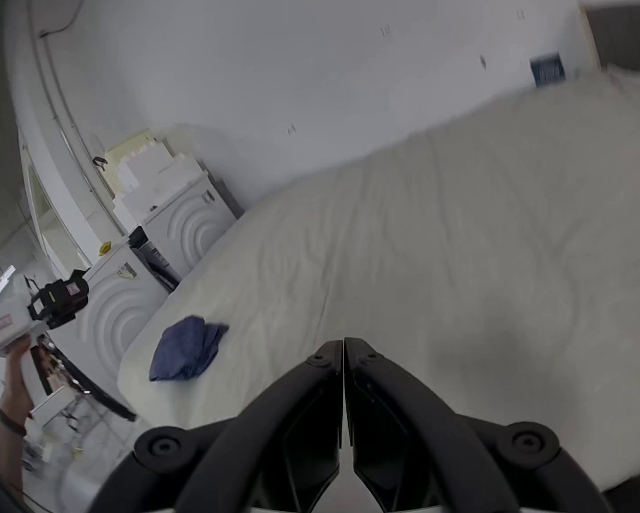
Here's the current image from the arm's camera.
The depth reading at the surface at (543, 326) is 8 inches.
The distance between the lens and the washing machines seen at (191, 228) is 50 inches.
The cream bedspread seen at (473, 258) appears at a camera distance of 13 inches.
